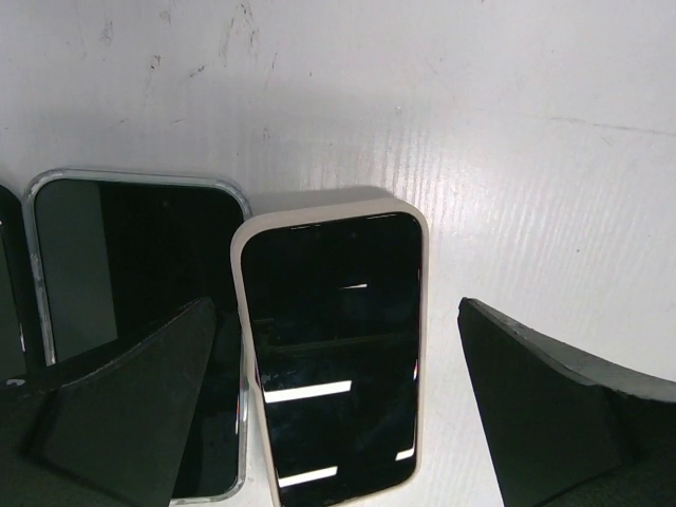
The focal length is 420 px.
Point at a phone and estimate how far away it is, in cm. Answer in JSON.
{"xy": [331, 349], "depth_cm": 17.8}
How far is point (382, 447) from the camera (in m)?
0.20
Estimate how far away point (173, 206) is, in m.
0.15
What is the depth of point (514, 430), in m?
0.10
